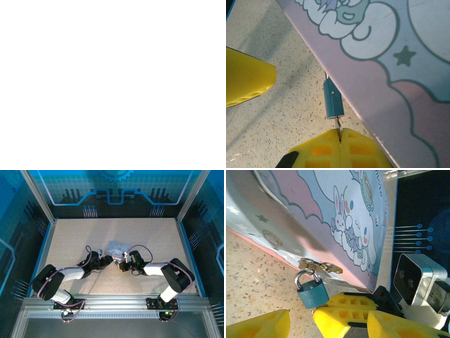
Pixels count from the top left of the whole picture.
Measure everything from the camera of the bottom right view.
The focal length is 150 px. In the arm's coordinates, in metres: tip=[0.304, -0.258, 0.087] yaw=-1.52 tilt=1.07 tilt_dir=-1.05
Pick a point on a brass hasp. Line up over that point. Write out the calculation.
Brass hasp: pixel (318, 265)
Going straight down, the gripper lands at: (256, 297)
Error right in the picture ≈ 0.020 m
Error up in the picture ≈ 0.030 m
Picture right, in the arm's axes = (cos(yaw), sin(yaw)) = (cos(-1.52), sin(-1.52)) = (0.051, -0.999)
Picture up, in the arm's axes = (-sin(yaw), cos(yaw)) = (0.999, 0.051)
Move = error right × picture right + error up × picture up = 0.020 × (0.051, -0.999) + 0.030 × (0.999, 0.051) = (0.031, -0.018) m
Goal = tip + move = (0.304, -0.258) + (0.031, -0.018) = (0.335, -0.276) m
Length of the move = √(0.031² + (-0.018)²) = 0.036 m
Lined up before moving (within 0.02 m)? 0.036 ≥ 0.02, so no
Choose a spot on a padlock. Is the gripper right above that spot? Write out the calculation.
Padlock: pixel (313, 293)
Going straight down, the gripper lands at: (256, 297)
Error right in the picture ≈ 0.025 m
Error up in the picture ≈ 0.006 m
Picture right, in the arm's axes = (cos(yaw), sin(yaw)) = (cos(-1.52), sin(-1.52)) = (0.051, -0.999)
Picture up, in the arm's axes = (-sin(yaw), cos(yaw)) = (0.999, 0.051)
Move = error right × picture right + error up × picture up = 0.025 × (0.051, -0.999) + 0.006 × (0.999, 0.051) = (0.007, -0.025) m
Goal = tip + move = (0.304, -0.258) + (0.007, -0.025) = (0.311, -0.283) m
Length of the move = √(0.007² + (-0.025)²) = 0.026 m
Lined up (within 0.02 m)? 0.026 ≥ 0.02, so no
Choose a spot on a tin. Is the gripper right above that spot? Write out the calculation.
Tin: pixel (330, 216)
Going straight down, the gripper lands at: (256, 297)
Error right in the picture ≈ 0.002 m
Error up in the picture ≈ 0.063 m
Picture right, in the arm's axes = (cos(yaw), sin(yaw)) = (cos(-1.52), sin(-1.52)) = (0.051, -0.999)
Picture up, in the arm's axes = (-sin(yaw), cos(yaw)) = (0.999, 0.051)
Move = error right × picture right + error up × picture up = 0.002 × (0.051, -0.999) + 0.063 × (0.999, 0.051) = (0.063, 0.001) m
Goal = tip + move = (0.304, -0.258) + (0.063, 0.001) = (0.367, -0.257) m
Length of the move = √(0.063² + 0.001²) = 0.063 m
Lined up (within 0.02 m)? 0.063 ≥ 0.02, so no
